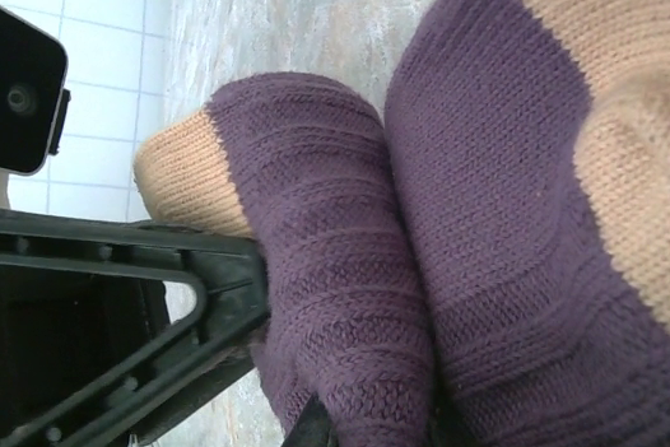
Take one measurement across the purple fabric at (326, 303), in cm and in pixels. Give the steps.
Real size ≈ 2.6 cm
Edge pixels: (271, 314), (419, 287)
Size in pixels = √((419 − 271)² + (314 − 287)²) = 150 px
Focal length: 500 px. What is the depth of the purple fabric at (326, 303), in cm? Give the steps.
Distance from the camera = focal length × real size ÷ size in pixels = 500 × 2.6 ÷ 150 = 8.7 cm
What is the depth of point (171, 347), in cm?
9.5
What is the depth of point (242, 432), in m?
0.234
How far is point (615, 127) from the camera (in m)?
0.065
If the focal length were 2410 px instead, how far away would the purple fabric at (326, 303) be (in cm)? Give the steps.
Distance from the camera = focal length × real size ÷ size in pixels = 2410 × 2.6 ÷ 150 = 41.8 cm
